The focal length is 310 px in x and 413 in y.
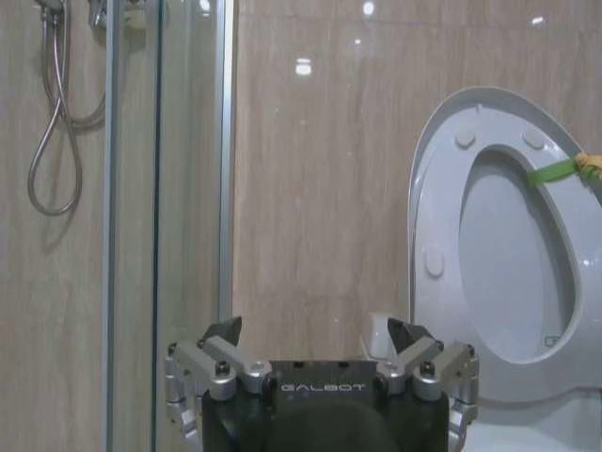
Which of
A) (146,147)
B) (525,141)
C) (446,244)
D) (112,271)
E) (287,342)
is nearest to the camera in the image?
(112,271)

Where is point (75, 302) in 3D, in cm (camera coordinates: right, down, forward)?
(-67.4, 15.7, 90.2)

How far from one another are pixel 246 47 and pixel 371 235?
560mm

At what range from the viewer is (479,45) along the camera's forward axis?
0.909m

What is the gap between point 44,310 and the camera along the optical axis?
90.2 centimetres

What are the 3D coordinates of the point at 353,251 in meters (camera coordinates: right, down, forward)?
(0.145, 0.044, 0.897)

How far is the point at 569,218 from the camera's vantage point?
0.568 metres

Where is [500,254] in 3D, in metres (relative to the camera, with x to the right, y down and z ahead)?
(0.400, 0.034, 0.615)

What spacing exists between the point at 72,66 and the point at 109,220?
0.721 meters

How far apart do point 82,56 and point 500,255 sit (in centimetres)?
116.5

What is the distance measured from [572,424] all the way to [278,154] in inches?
31.12

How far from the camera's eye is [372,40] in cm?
91.1

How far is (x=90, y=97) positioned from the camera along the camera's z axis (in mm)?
891

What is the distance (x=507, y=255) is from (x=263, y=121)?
2.202 ft

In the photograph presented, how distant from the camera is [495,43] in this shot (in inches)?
35.78

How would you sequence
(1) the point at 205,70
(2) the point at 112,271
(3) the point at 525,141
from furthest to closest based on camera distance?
(1) the point at 205,70, (3) the point at 525,141, (2) the point at 112,271

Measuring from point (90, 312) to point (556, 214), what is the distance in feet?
3.862

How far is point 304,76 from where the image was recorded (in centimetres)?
91.0

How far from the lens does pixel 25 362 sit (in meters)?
0.905

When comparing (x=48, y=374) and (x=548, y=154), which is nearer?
(x=548, y=154)

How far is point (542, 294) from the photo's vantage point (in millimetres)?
607

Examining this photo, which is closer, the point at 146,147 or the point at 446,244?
the point at 146,147

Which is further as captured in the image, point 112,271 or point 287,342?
point 287,342
